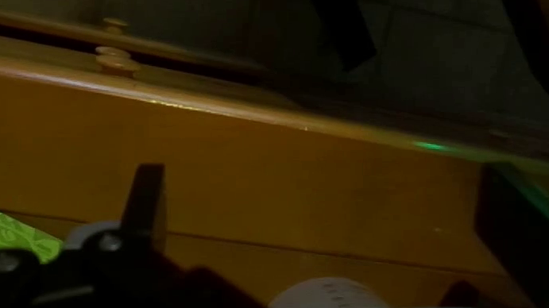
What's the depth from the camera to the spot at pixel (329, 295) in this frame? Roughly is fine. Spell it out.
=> thirty-eight centimetres
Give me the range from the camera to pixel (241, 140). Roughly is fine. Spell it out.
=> thirty-six centimetres
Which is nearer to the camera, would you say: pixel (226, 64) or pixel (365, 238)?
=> pixel (365, 238)
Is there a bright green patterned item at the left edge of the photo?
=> Yes, there is.
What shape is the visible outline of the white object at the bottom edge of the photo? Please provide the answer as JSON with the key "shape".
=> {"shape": "rounded"}
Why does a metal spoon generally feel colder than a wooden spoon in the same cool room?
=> Metal conducts heat away from the hand more quickly than wood does.
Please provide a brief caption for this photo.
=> Dim view of a wooden surface between dark gripper fingers
